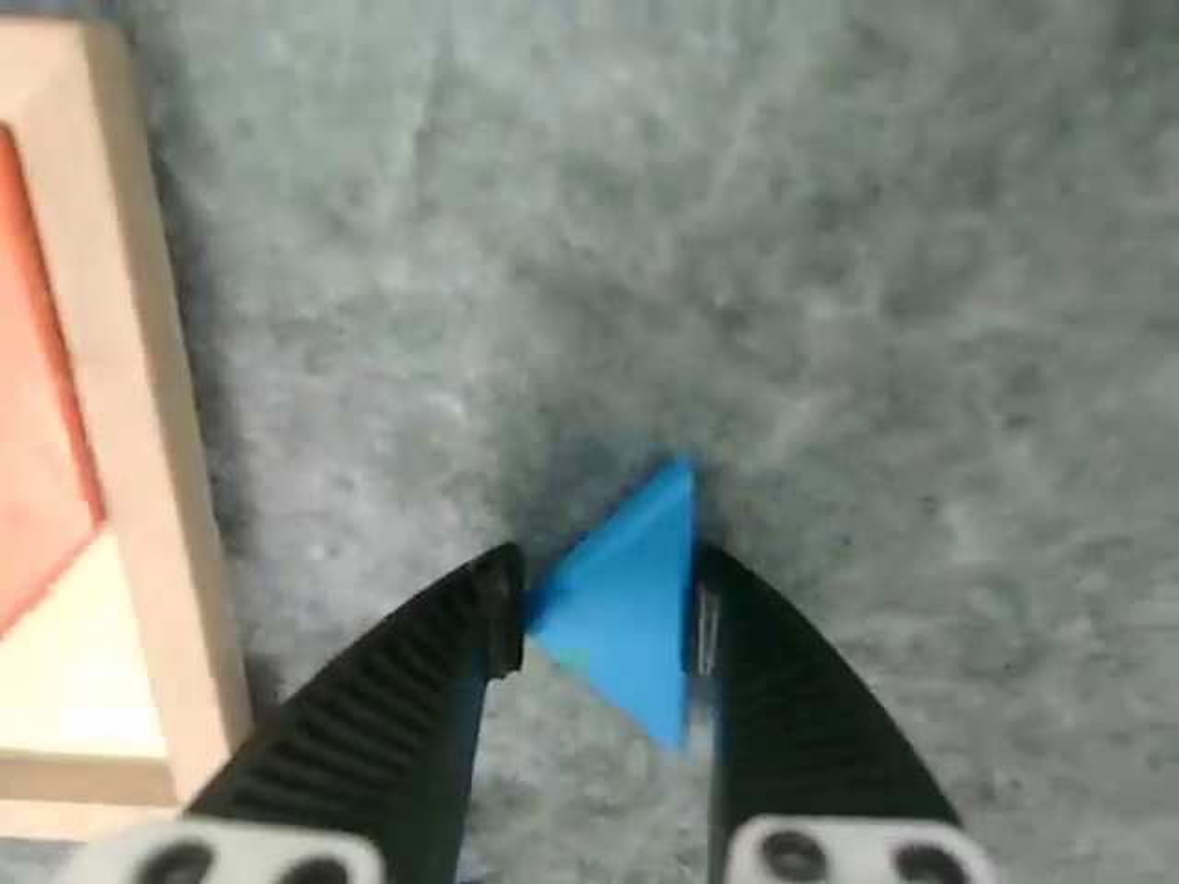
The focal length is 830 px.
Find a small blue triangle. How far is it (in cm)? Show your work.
Position in the image: (625, 610)
Opposite edges: (527, 595), (693, 603)
Size in the image = sqrt((693 - 527)^2 + (603 - 595)^2) = 166 px
True size: about 2.3 cm
Depth = focal length * true size / size in the image = 830 * 2.3 / 166 = 11.5 cm
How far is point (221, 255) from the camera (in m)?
0.10
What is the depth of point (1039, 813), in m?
0.13
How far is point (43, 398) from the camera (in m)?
0.10
